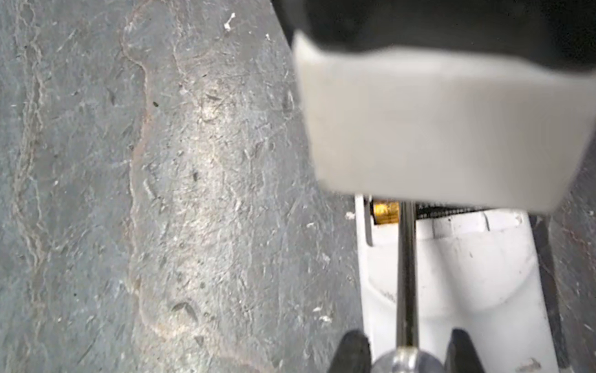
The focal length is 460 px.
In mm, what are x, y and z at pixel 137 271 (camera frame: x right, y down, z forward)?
(-52, 25, 183)

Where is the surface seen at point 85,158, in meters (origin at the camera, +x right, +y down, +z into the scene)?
(-0.076, -0.012, 0.199)

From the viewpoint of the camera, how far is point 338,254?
16.7 centimetres

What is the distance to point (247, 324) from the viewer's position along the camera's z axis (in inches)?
6.68

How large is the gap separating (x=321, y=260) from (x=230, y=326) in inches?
1.36

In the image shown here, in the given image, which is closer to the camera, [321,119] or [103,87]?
[321,119]

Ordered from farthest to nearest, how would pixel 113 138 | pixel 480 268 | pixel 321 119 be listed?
1. pixel 113 138
2. pixel 480 268
3. pixel 321 119

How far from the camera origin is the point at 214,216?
0.595 feet

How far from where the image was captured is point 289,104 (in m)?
0.185

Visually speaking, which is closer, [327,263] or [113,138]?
[327,263]

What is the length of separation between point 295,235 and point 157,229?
4.9cm

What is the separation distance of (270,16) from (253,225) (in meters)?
0.082

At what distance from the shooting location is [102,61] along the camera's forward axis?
0.209 meters

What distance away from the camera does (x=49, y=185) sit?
19.9 cm

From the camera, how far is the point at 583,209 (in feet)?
0.491

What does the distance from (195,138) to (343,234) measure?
67mm

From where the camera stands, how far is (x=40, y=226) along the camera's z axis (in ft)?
0.642

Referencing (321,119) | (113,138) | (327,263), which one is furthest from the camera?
(113,138)

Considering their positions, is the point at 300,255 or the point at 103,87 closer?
the point at 300,255

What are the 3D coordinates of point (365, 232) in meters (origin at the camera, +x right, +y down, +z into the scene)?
(0.023, 0.014, 0.157)

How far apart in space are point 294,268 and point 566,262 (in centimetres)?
9.3

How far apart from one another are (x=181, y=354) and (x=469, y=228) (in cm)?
10.0

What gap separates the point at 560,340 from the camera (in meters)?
0.144
